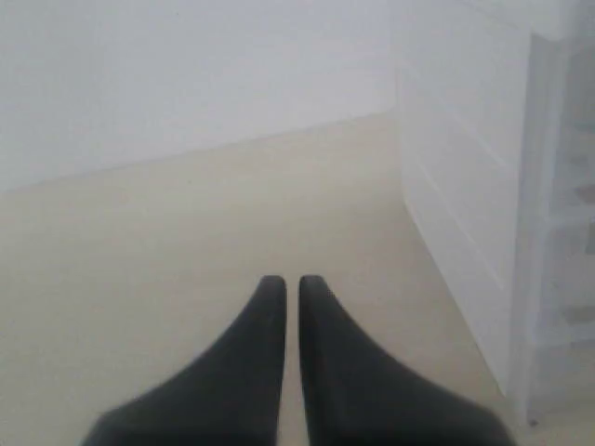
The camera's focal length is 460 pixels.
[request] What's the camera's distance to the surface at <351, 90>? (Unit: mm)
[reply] 639
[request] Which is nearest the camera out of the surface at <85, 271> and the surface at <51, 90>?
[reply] surface at <85, 271>
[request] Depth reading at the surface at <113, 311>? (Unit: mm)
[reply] 410
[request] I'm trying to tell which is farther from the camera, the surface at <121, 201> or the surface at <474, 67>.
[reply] surface at <121, 201>
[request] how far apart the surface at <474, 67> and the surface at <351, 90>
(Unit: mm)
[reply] 410
